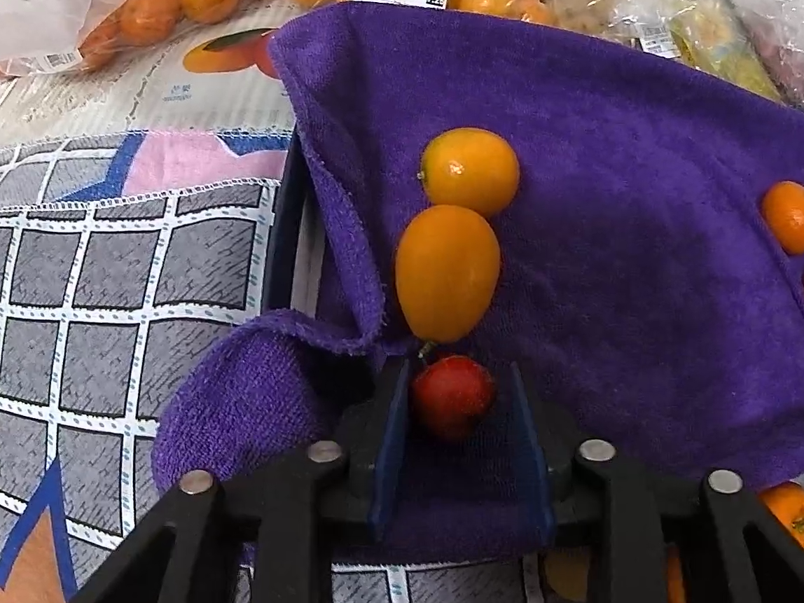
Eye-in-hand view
Input: If the small red fruit at <452, 391> rolls and bumps the rounder orange at <795, 218>, does the rounder orange at <795, 218> get pushed right or left as the camera sees it?
[A] right
[B] left
Output: A
Input: To touch the small red fruit at <452, 391>, would the camera have to travel farther than the rounder orange at <795, 218> is from it?
[A] yes
[B] no
Output: B
Input: Which way should I push the small red fruit at <452, 391> to get it farther from the rounder orange at <795, 218>: left or right, from the camera's view?
[A] right
[B] left
Output: B
Input: Would a stick that only spans the distance from the camera to the rounder orange at <795, 218> be long enough to touch the small red fruit at <452, 391> from the camera?
[A] yes
[B] no
Output: A
Input: Which direction of camera yaw, right or left, would take the purple towel at <650, 303> farther from the middle of the image?
[A] right
[B] left
Output: B
